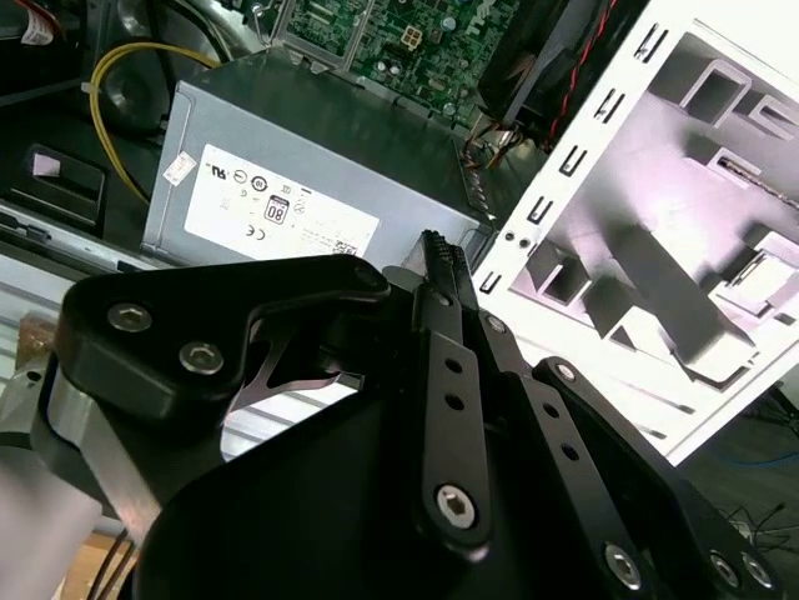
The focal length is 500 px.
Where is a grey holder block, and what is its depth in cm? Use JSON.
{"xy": [705, 86], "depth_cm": 30.2}
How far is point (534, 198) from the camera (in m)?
0.192
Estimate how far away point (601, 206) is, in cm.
36.7
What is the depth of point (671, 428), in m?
0.494
